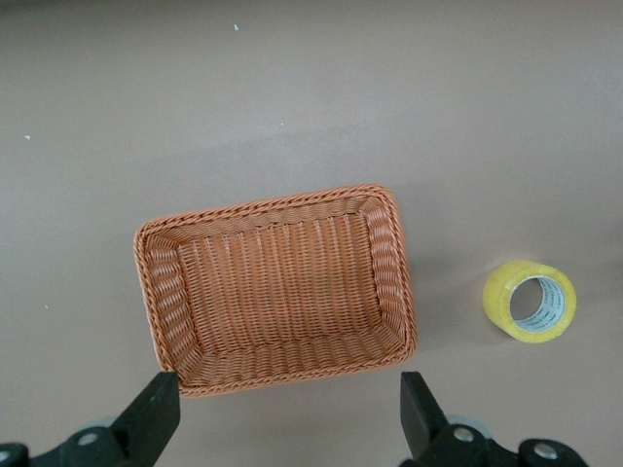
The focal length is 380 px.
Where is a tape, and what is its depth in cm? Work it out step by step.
Pixel: (552, 316)
Opposite edges: (511, 335), (546, 266)
Span in pixels = sqrt((546 - 511)^2 + (335 - 266)^2) = 77 px
True span: about 10.5 cm
Depth = focal length * true span / span in pixels = 380 * 10.5 / 77 = 51.8 cm
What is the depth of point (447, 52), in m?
0.518
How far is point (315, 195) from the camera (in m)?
0.478
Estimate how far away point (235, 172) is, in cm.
52.9
